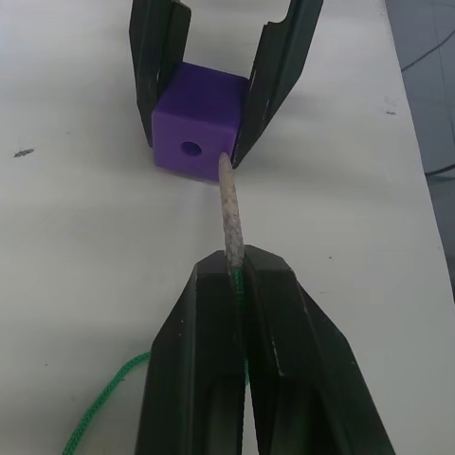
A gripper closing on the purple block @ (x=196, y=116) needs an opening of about 0.029 m.
